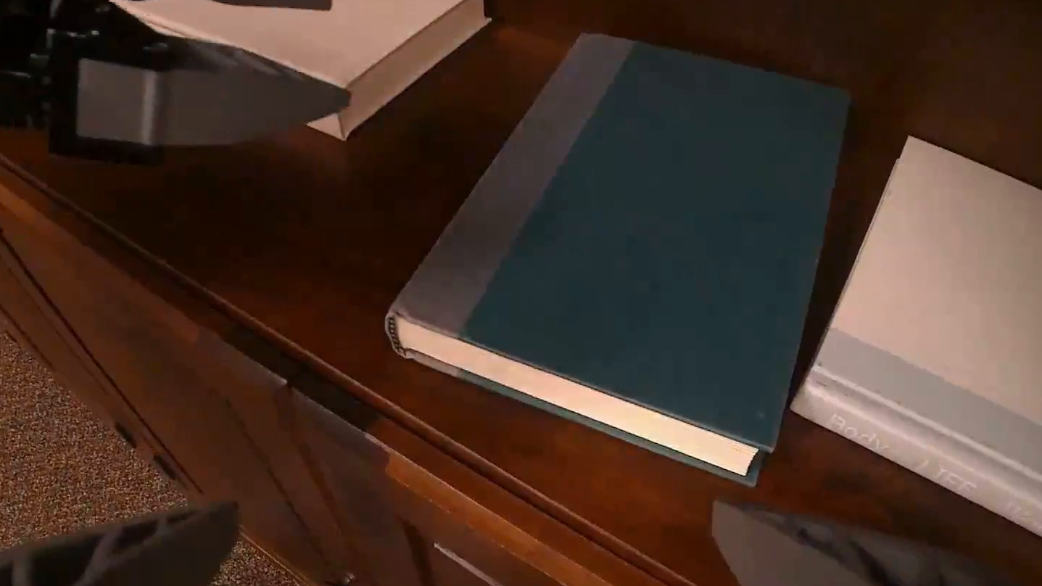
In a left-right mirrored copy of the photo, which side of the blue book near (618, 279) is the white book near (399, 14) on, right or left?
right
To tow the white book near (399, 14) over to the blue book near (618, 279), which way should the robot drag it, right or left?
right
